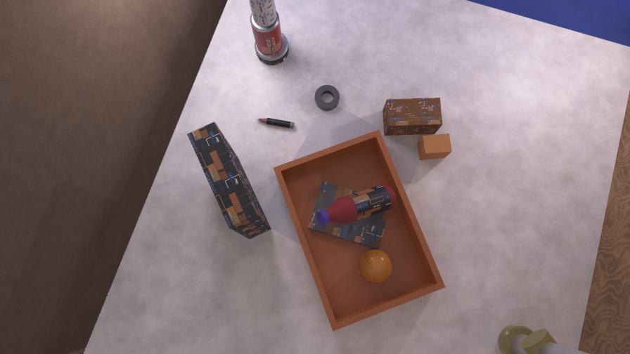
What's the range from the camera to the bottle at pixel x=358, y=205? 39.4 in
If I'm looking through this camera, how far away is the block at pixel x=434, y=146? 42.7 in
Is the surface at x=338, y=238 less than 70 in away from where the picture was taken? yes
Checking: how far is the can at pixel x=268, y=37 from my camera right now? 42.3 in
